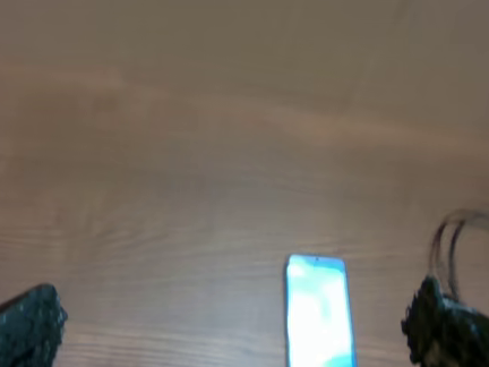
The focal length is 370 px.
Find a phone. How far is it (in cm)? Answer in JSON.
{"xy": [320, 334], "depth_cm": 41.4}
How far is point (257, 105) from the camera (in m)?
0.60
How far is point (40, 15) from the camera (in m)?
0.51
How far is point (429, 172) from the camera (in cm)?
59.7
